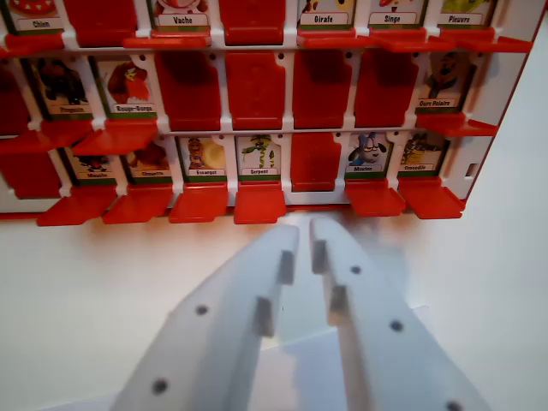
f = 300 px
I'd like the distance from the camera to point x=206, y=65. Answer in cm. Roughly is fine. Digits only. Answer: 14
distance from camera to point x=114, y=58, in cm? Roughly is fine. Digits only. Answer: 14
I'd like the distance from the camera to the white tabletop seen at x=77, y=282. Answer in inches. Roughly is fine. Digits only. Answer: 7
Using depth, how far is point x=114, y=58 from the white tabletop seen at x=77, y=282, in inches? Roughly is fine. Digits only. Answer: 5
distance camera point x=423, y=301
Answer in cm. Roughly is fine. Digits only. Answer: 18
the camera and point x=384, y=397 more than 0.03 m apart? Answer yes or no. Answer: yes
